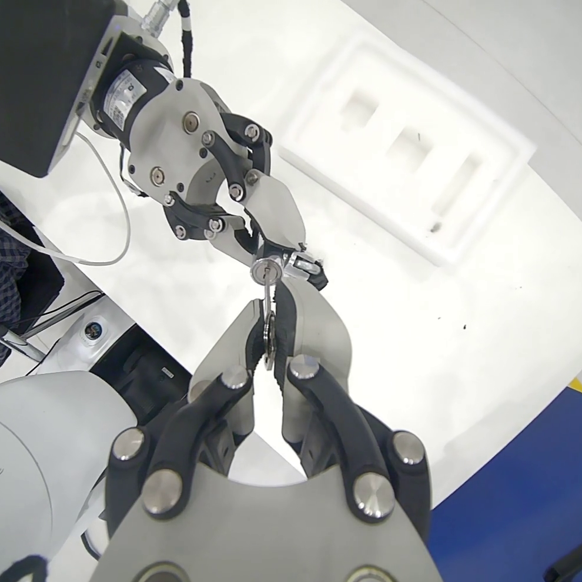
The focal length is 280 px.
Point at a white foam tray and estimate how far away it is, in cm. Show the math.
Pixel: (383, 130)
Endpoints: (358, 209), (448, 80)
Size in the image = sqrt((448 - 358)^2 + (209 - 80)^2) = 157 px
True size: about 21.8 cm
Distance from the camera = focal length * true size / size in the image = 280 * 21.8 / 157 = 38.9 cm
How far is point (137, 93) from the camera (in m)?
0.157
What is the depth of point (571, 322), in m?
0.414
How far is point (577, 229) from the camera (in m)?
0.401
